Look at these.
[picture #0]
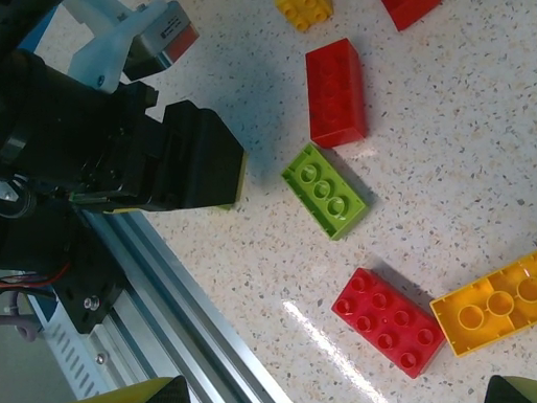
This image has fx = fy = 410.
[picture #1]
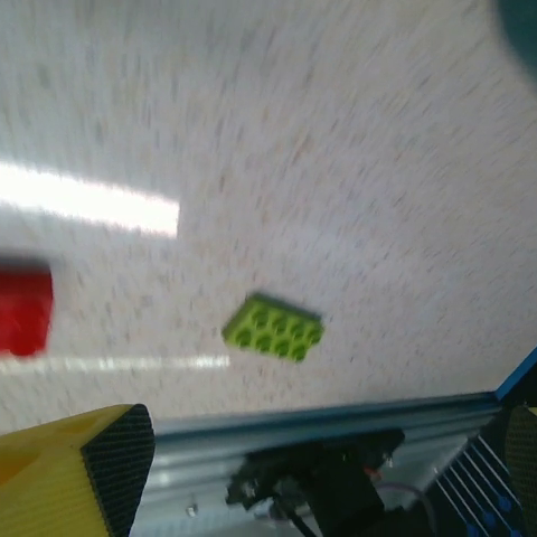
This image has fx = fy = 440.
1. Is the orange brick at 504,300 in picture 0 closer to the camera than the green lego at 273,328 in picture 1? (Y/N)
Y.
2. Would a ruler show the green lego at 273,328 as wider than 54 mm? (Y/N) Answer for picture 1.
N.
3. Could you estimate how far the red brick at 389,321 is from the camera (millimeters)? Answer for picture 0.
231 mm.
